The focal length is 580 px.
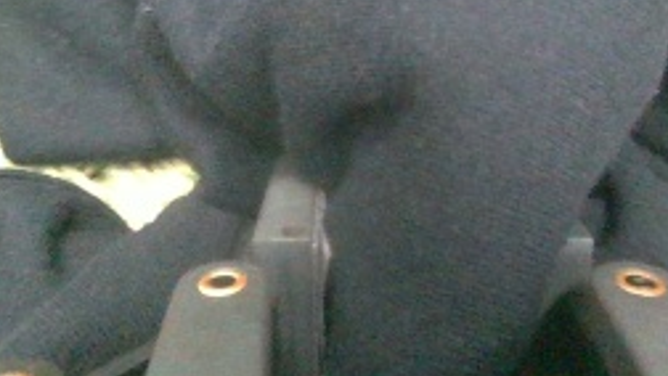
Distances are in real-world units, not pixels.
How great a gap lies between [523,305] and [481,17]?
34mm

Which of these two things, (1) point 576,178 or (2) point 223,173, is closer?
(1) point 576,178

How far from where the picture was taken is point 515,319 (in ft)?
0.22

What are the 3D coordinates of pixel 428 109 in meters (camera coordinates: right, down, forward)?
(0.011, -0.009, 0.067)

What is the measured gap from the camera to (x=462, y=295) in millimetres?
68

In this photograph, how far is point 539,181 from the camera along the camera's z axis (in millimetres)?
66

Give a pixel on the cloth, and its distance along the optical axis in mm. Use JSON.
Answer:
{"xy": [414, 38], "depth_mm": 66}

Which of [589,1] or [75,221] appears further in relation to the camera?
[75,221]

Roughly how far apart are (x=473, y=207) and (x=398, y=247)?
0.42 inches

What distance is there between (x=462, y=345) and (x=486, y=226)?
1.5 cm

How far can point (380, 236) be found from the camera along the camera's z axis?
7.3 centimetres

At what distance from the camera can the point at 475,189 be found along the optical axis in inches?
2.63

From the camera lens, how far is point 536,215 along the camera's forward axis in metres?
0.07

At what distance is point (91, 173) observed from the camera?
160mm

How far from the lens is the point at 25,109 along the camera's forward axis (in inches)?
5.82

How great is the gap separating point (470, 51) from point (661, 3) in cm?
2.4

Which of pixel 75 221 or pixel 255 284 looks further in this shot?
pixel 75 221

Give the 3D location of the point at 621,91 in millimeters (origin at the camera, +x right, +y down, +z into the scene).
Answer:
(34, -11, 66)
